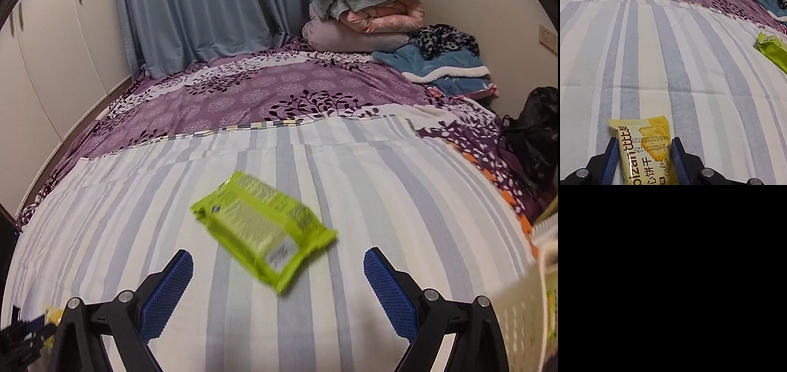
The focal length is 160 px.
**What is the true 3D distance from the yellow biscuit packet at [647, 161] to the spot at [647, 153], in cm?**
roughly 0.6 cm

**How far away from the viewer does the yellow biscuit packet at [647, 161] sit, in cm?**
roughly 10.8 cm

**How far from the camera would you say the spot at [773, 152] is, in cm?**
roughly 16.7 cm

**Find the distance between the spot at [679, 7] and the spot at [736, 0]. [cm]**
roughly 68.8 cm

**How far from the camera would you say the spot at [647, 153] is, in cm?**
roughly 11.2 cm

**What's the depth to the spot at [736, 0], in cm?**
roughly 81.8 cm

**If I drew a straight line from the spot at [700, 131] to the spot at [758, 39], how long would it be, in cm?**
roughly 28.4 cm

